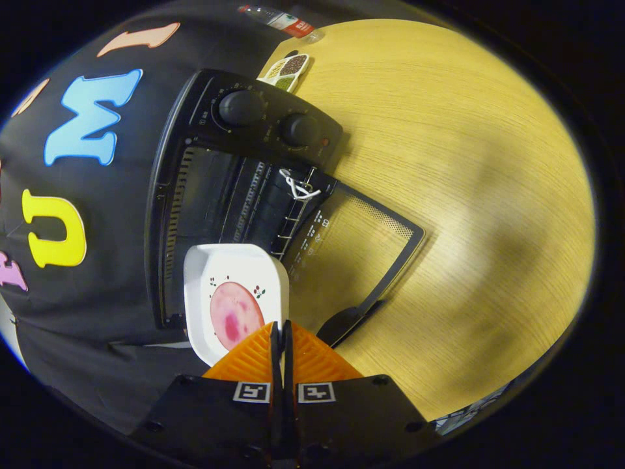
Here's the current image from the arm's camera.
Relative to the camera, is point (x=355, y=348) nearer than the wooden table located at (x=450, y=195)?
no
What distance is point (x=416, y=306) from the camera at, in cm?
In this image, the depth of point (x=416, y=306) is roughly 18.1 cm.
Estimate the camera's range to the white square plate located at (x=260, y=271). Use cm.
Seen from the camera, the white square plate located at (x=260, y=271) lies at a depth of 16.5 cm.
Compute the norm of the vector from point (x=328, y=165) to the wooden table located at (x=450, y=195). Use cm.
Measured point to point, point (x=328, y=165) and the wooden table located at (x=450, y=195) are 15.5 cm apart.
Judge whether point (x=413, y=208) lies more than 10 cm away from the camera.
yes
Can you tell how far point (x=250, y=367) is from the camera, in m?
The estimated depth of point (x=250, y=367) from the camera is 0.080 m.
